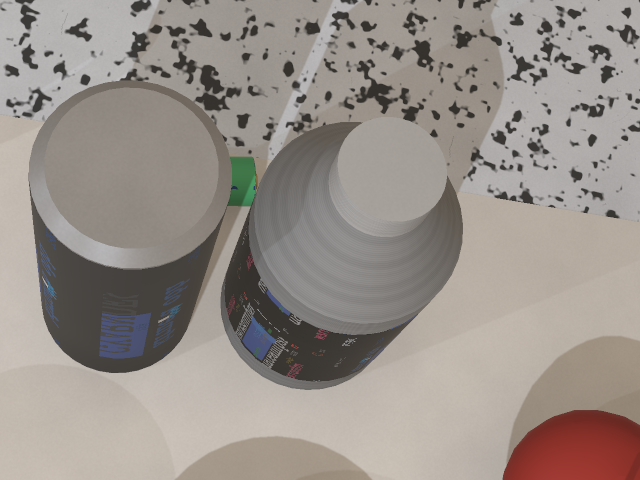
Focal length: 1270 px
Assess if the spot at (198, 302) is at a larger distance from the camera than the bottle located at (340, 251). True or false?

true

From the camera, how far is the can located at (125, 220) in centimetres? Use a full sentence.

The camera sees the can located at (125, 220) at a depth of 32.5 cm.

What's farther from the viewpoint: the spot at (51, 125) or the spot at (515, 477)? Use a full sentence.

Given the spot at (51, 125) and the spot at (515, 477), the farther one from the lens is the spot at (515, 477).

Distance of the spot at (266, 374) from the lens in centimetres? Use a full sentence.

The distance between the lens and the spot at (266, 374) is 45.1 cm.

What is the distance between the camera and the spot at (158, 77) in centimetres? Use a full sentence.

The spot at (158, 77) has a depth from the camera of 48.6 cm.

Is the spot at (507, 39) more remote from the camera than the spot at (387, 165)? True or false?

true

What's the spatial distance between the can located at (125, 220) and the spot at (198, 302) in centimetres? Use a full sentence.

The distance separating the can located at (125, 220) and the spot at (198, 302) is roughly 13.8 cm.

